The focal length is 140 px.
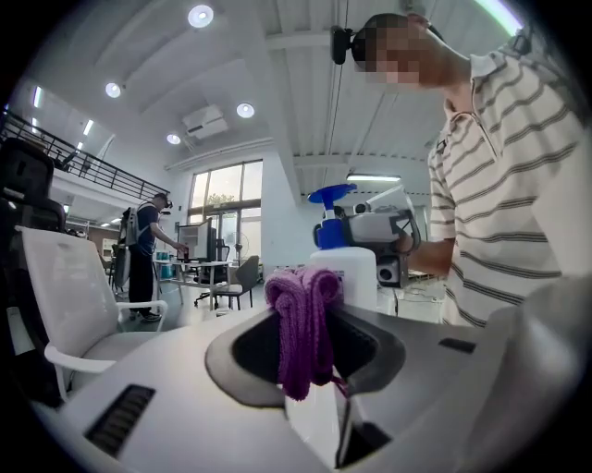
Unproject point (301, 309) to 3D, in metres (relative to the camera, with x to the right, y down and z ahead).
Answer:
(0.002, 0.044, 0.079)

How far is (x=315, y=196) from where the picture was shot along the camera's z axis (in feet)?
0.411

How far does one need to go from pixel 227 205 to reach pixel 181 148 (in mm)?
3180

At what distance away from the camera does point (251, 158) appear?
4669 mm

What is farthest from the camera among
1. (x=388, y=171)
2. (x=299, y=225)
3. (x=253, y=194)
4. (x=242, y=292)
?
(x=253, y=194)

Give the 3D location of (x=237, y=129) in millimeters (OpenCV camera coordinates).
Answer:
(-2130, -3725, 3966)

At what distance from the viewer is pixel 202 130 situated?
3476 mm

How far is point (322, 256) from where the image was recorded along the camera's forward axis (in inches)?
4.26

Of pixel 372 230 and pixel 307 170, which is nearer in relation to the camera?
pixel 372 230

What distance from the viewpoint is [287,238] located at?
412.6 centimetres

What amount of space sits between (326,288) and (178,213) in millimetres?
6347

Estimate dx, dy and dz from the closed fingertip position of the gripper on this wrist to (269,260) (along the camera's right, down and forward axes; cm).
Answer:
(-86.3, 66.2, 397.8)

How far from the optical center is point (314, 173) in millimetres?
2973

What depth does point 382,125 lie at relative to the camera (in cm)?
155.9

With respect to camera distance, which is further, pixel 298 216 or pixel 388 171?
pixel 298 216

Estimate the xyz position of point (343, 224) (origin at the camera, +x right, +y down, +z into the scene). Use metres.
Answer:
(0.036, -0.009, 0.109)

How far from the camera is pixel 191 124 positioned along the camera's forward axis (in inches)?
119.65

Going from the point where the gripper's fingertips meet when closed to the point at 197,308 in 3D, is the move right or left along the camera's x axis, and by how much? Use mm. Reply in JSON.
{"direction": "left", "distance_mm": 1599}

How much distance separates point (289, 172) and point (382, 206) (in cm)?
263.6

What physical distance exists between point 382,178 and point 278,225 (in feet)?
9.833

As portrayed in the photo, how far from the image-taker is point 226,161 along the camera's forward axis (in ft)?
15.253

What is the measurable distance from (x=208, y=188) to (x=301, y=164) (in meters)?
4.369

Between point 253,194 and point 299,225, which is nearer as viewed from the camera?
point 299,225

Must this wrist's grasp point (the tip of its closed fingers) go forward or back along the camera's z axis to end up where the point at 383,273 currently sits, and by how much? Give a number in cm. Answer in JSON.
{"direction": "forward", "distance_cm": 6.3}

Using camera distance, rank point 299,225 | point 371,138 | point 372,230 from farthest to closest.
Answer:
point 299,225 > point 371,138 > point 372,230

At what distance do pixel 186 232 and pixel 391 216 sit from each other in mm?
2067

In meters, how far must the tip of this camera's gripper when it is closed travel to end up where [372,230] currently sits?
0.080
